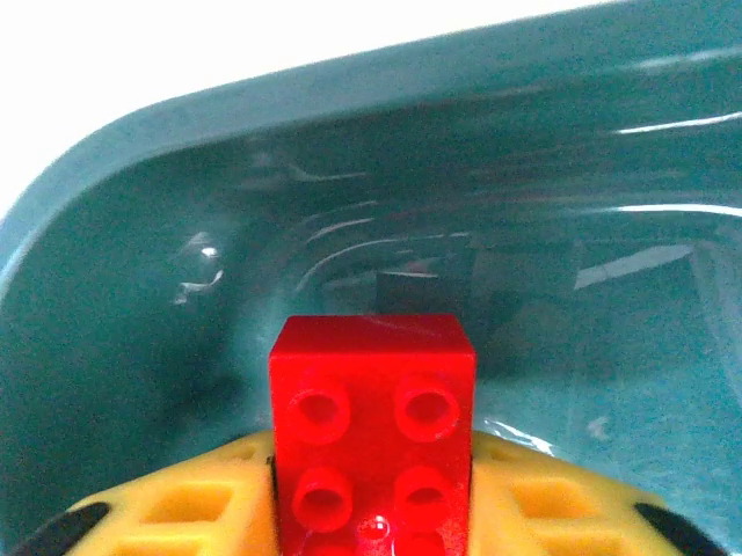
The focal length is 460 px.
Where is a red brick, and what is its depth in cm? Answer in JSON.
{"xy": [371, 434], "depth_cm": 7.4}
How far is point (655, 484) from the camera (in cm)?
10.1
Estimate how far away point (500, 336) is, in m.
0.104
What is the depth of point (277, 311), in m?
0.111
